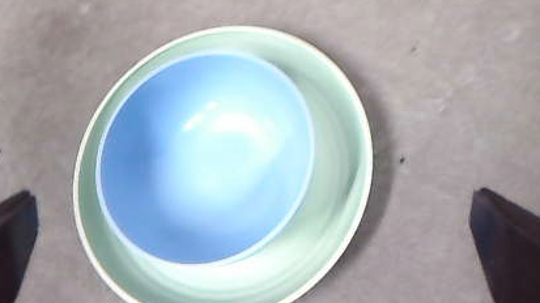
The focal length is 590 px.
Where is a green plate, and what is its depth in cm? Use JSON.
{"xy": [212, 294], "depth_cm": 36.9}
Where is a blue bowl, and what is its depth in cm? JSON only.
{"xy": [207, 150], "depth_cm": 41.2}
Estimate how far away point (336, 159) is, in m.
0.388
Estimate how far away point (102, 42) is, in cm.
47.9
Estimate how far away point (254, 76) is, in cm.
38.7
